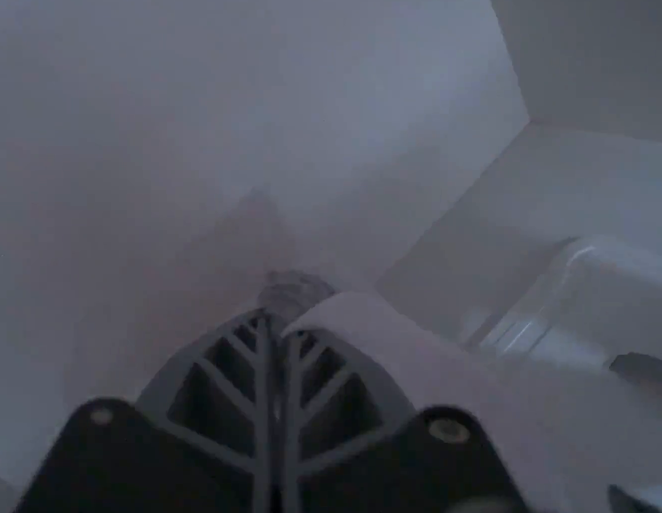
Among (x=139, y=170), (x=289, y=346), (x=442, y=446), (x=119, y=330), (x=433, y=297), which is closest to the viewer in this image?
(x=442, y=446)

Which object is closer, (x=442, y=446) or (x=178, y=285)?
(x=442, y=446)

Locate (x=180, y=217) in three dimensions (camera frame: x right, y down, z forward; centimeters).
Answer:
(-17.7, -4.3, 56.7)

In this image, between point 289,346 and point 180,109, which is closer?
point 289,346

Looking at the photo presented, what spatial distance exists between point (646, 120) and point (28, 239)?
0.84 metres

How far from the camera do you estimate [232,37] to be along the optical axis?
1.716 ft

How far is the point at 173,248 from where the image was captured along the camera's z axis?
57.6 cm

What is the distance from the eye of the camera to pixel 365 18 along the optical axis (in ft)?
2.02

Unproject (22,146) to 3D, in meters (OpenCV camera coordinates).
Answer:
(-0.308, -0.104, 0.439)

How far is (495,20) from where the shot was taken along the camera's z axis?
749 millimetres

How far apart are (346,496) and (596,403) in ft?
1.75

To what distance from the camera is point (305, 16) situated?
1.852 ft

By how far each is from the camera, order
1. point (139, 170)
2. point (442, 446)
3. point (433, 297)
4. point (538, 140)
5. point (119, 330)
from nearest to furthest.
point (442, 446) < point (139, 170) < point (119, 330) < point (433, 297) < point (538, 140)

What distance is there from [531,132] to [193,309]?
64.9 cm

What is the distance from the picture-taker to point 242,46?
533mm

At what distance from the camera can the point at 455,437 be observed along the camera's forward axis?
0.08 metres

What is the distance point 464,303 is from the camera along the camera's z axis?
0.69m

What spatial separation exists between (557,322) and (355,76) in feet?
1.30

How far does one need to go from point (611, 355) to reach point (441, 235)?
0.32 m

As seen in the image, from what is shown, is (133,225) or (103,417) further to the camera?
(133,225)

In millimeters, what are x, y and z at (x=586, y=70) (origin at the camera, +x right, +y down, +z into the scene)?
(390, -271, 707)

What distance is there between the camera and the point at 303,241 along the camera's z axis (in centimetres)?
68.4

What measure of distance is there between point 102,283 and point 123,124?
18.6 centimetres
